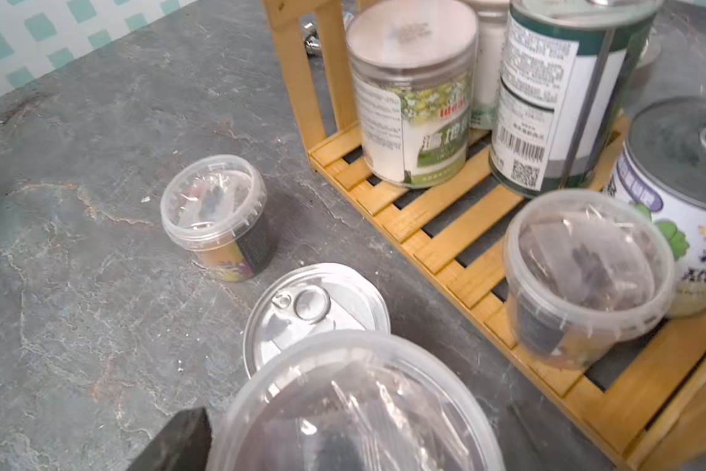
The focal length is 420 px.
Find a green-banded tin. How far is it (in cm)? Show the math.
Location: (581, 5)
Opposite edges: (504, 48), (618, 95)
Size in pixels = √((618 - 504)² + (95 - 48)²) = 123 px
Real size ≈ 6.8 cm
Depth = focal length × real size / size in pixels = 420 × 6.8 / 123 = 23.2 cm
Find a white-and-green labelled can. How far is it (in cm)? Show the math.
Location: (412, 38)
Opposite edges: (354, 85), (471, 95)
Size in pixels = √((471 - 354)² + (95 - 85)²) = 117 px
Real size ≈ 7.7 cm
Depth = focal length × real size / size in pixels = 420 × 7.7 / 117 = 27.6 cm
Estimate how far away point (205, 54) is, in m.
0.54
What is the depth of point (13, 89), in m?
0.60
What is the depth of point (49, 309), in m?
0.32
